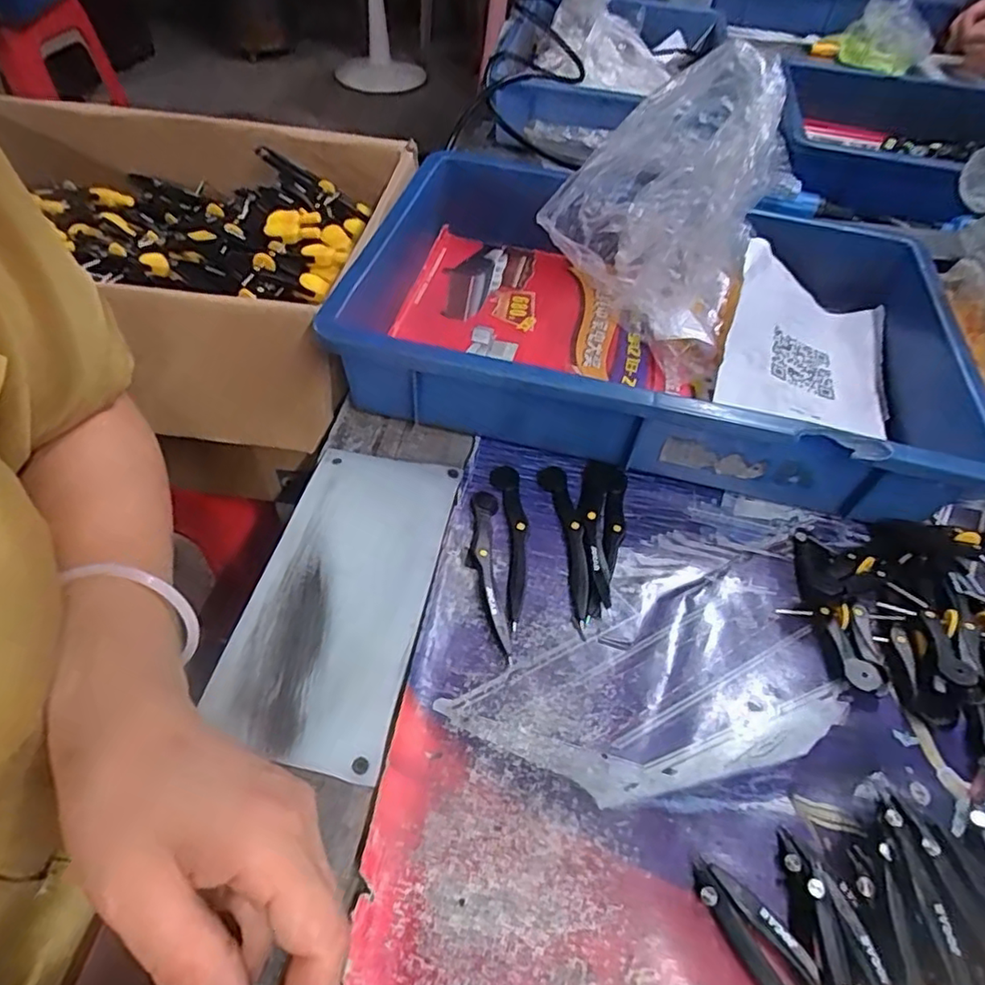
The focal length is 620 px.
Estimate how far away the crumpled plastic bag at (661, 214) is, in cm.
48.7
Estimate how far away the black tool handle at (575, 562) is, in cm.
39.1
